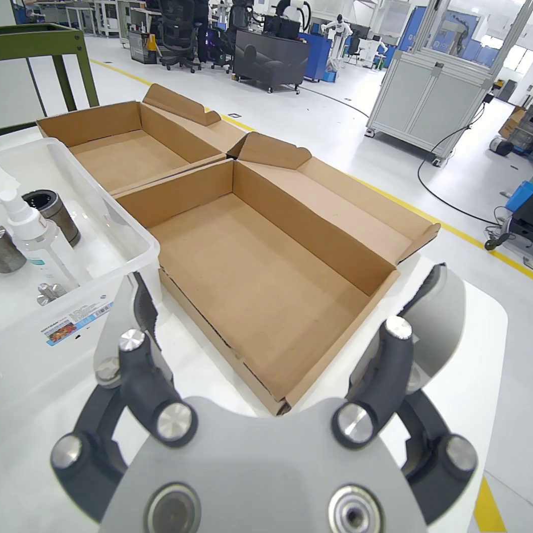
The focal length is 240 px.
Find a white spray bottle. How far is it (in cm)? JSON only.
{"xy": [38, 237], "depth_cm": 21.8}
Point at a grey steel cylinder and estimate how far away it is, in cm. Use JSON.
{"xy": [45, 200], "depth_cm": 30.7}
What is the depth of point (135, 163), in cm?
49.0
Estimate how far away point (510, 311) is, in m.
1.272
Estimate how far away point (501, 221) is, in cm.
193.6
